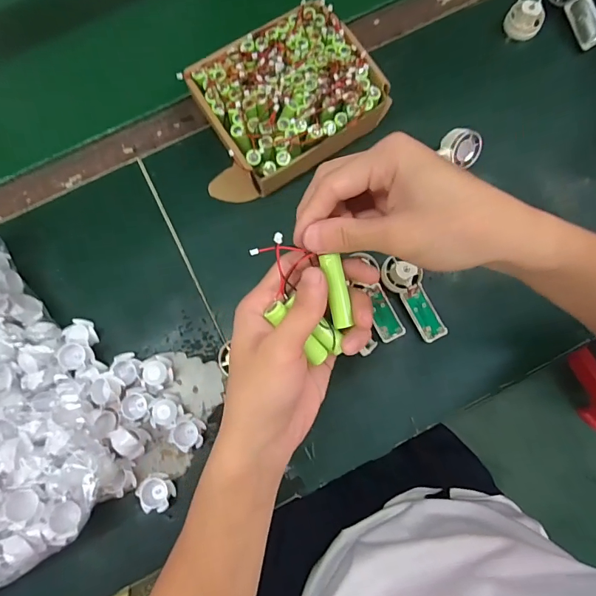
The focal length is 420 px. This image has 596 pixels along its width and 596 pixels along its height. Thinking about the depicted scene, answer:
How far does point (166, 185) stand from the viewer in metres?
0.461

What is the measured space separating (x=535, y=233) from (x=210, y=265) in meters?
0.314

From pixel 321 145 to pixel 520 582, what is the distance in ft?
1.293

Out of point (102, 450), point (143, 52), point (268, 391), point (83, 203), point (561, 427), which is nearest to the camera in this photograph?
point (268, 391)

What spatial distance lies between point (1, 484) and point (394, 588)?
34.0cm

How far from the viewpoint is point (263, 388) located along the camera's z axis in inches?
9.65

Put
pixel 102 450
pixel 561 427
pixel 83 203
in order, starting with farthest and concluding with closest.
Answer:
pixel 561 427 > pixel 83 203 > pixel 102 450

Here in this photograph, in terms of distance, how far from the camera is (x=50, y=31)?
576 mm

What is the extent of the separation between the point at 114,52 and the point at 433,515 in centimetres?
76.5

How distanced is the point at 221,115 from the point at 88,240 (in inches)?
7.81

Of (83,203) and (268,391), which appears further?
(83,203)

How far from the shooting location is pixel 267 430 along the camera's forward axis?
0.257 m

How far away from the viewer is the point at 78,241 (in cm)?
45.3

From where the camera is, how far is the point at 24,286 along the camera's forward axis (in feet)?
1.394

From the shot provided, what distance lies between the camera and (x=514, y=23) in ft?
1.548

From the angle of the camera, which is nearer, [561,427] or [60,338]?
[60,338]

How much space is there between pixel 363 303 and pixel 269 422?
0.306ft

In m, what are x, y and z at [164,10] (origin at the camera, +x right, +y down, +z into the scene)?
(-0.216, -0.465, 0.660)

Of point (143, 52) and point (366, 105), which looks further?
point (143, 52)

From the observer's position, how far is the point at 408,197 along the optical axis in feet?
0.751

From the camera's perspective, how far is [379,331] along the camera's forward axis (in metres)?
0.417

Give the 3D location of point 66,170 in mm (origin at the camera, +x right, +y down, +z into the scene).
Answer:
(-262, -144, 467)

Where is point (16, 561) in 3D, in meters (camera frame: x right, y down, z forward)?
(-0.230, 0.216, 0.345)
